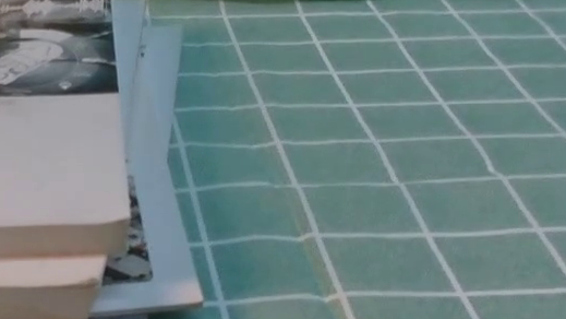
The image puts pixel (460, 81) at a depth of 505 millimeters.
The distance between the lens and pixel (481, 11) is 577 millimeters.
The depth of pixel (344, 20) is 553 millimeters.
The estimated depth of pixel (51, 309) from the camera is 307 millimeters.
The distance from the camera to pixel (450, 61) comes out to 521 millimeters.
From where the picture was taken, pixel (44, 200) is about 318 millimeters away.
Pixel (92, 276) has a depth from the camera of 304 millimeters.
